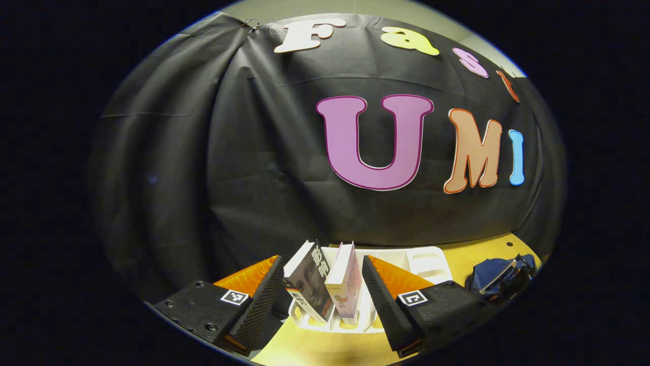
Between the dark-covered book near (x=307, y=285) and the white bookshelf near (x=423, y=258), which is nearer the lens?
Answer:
dark-covered book
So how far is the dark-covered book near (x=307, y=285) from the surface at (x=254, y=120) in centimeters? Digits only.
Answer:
53.0
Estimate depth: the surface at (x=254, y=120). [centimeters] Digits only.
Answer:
45.0
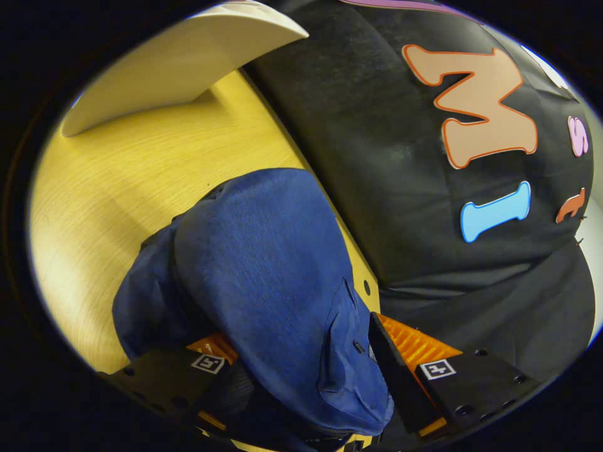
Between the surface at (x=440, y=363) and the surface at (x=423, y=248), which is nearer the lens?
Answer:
surface at (x=440, y=363)
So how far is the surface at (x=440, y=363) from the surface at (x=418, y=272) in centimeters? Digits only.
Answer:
68.7
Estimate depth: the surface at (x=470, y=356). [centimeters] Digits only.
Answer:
4.8
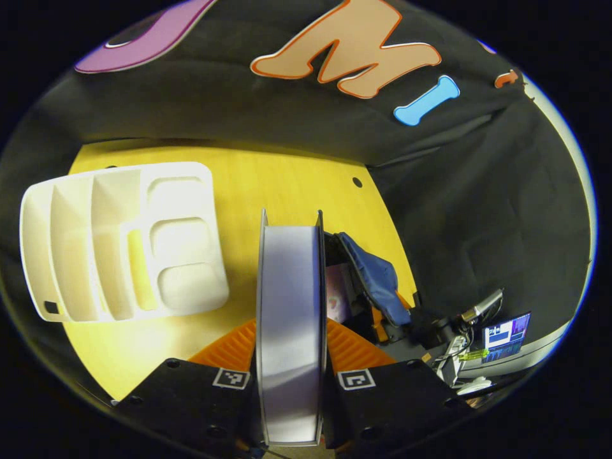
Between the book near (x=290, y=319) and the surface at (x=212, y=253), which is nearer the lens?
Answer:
book near (x=290, y=319)
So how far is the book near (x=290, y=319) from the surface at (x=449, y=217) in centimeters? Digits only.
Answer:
111.5
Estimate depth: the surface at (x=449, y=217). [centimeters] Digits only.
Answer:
89.5
